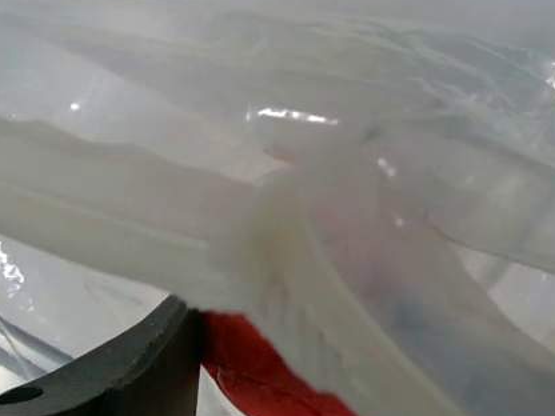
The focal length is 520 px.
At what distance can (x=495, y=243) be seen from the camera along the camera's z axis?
23.7 centimetres

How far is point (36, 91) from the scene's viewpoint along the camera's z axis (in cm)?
26.7

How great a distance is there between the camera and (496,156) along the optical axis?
0.231m

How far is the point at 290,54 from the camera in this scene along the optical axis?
24.5 centimetres

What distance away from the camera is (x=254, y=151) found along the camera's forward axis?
253 millimetres

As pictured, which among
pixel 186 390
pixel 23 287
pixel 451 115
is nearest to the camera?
pixel 186 390

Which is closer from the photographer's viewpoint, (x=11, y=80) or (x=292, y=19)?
(x=292, y=19)

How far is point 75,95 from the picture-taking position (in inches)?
10.51

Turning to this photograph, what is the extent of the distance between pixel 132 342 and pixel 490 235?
0.187 m

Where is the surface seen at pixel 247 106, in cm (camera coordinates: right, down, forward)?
(-1.4, -4.8, 25.1)

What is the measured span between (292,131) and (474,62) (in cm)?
8.7

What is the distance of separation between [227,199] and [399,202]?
0.268ft

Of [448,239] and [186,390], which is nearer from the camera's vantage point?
[186,390]

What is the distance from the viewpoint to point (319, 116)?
0.243 metres

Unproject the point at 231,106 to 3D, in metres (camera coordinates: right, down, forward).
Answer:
(-0.021, -0.048, 0.253)

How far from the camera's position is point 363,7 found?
23.5 centimetres

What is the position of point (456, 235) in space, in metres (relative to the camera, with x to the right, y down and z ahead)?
(0.085, 0.013, 0.241)

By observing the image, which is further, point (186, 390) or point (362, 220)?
point (362, 220)

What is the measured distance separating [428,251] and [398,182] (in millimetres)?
36

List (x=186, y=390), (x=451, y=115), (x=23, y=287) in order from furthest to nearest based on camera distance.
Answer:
(x=23, y=287) > (x=451, y=115) > (x=186, y=390)

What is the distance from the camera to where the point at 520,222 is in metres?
0.233

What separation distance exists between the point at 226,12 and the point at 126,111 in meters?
0.069

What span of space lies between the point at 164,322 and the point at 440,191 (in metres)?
0.165
